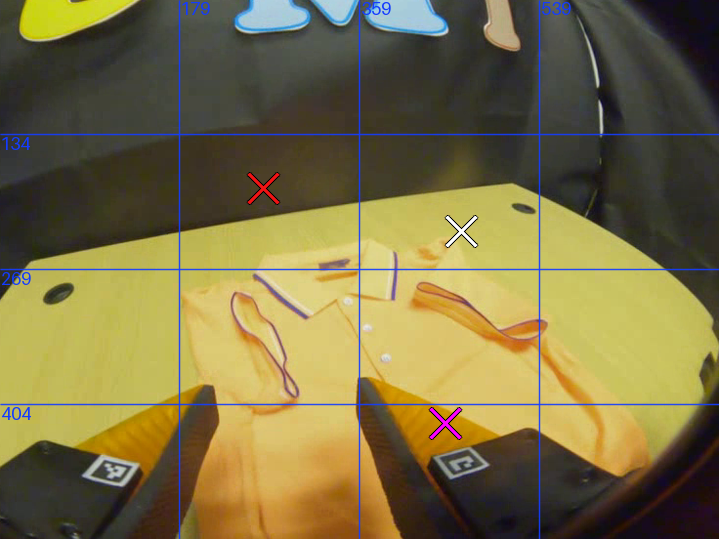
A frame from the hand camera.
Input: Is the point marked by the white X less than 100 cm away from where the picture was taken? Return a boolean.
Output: True
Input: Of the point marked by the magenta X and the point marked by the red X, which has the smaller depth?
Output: The point marked by the magenta X.
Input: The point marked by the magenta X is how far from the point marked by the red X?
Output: Roughly 49.2 cm.
